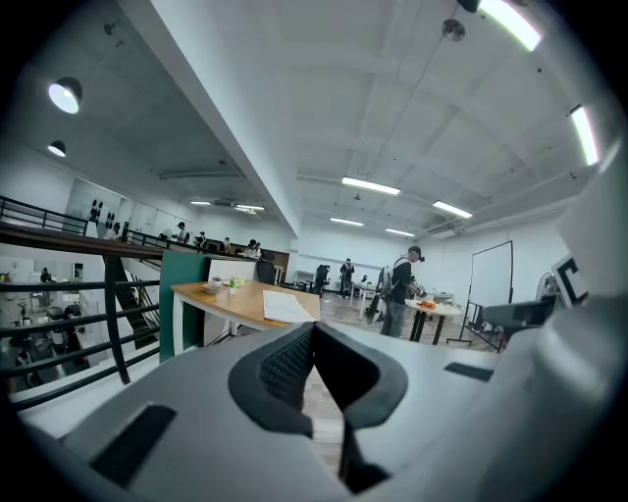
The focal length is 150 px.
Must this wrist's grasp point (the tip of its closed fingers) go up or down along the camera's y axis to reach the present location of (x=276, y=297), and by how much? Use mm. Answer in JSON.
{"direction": "down", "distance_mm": 341}

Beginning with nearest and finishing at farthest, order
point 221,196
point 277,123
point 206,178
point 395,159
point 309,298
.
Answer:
point 309,298, point 277,123, point 395,159, point 206,178, point 221,196

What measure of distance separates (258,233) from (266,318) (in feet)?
17.54

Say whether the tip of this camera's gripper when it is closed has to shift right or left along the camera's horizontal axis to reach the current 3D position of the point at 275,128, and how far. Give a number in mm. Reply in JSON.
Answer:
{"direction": "left", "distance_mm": 577}

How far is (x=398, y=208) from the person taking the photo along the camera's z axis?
14.895 feet

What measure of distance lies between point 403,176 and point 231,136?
3.75 m

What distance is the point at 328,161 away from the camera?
319.7 cm

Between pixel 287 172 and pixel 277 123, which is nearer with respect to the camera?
pixel 277 123

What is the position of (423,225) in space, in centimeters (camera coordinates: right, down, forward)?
(454.4, -103.3, 515.8)

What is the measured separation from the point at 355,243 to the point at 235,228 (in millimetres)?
4895

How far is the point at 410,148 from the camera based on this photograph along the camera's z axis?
2.26 meters

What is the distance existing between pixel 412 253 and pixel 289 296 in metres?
1.82

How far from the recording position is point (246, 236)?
5584 millimetres

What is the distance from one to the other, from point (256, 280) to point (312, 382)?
1637mm

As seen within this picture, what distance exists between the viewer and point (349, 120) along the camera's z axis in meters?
2.03

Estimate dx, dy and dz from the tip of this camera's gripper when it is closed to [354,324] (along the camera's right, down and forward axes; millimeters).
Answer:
(888, 1514, 2751)

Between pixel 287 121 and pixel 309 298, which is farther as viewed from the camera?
pixel 287 121

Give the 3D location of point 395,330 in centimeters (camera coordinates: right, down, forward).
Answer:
(114.5, 111.0, 171.3)

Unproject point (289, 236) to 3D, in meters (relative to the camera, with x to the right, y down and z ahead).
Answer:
(-0.868, -0.522, 5.655)

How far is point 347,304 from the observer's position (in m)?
4.53

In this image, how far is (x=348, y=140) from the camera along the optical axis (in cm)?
249.2

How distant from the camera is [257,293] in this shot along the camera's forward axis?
1.19 meters

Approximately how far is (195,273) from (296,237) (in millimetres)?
4613

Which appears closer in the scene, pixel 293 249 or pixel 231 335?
pixel 231 335

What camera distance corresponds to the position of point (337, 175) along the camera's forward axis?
3.65m

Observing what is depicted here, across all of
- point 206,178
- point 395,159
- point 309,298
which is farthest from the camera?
point 206,178

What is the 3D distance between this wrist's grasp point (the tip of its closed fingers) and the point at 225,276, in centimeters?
158.9
